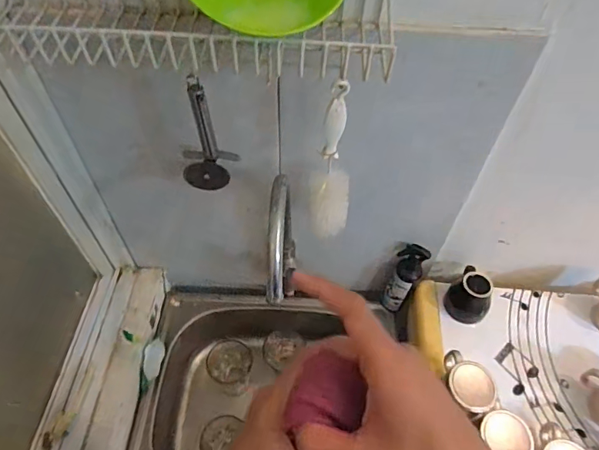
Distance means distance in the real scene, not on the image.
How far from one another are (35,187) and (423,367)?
595 millimetres

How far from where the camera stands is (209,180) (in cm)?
59.9

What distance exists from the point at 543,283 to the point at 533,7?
2.194ft

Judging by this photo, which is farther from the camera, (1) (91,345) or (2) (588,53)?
(2) (588,53)

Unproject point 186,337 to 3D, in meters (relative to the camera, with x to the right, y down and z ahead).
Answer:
(-0.235, 0.234, 0.916)

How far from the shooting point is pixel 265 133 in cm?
60.4

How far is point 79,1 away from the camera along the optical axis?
0.482 m

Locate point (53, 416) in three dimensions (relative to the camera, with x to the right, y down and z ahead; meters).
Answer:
(-0.378, 0.294, 0.674)

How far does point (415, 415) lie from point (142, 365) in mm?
691

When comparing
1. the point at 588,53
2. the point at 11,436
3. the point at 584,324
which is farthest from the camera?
the point at 588,53

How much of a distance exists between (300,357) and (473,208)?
0.514m

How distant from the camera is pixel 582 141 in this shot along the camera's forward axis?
36.95 inches

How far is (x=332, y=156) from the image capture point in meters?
0.559

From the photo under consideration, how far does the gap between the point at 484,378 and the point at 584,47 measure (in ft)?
2.567

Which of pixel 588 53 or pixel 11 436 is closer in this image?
pixel 11 436

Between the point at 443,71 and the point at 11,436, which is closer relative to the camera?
the point at 443,71

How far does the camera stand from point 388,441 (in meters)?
0.247

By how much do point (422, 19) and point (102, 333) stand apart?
0.726 metres

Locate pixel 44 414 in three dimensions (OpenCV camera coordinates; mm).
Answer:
(-386, 286, 663)

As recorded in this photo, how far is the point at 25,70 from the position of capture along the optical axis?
0.536 m

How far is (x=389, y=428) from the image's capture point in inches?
9.78

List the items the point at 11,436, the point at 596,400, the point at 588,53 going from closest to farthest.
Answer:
1. the point at 11,436
2. the point at 596,400
3. the point at 588,53

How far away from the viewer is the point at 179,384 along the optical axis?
0.931m
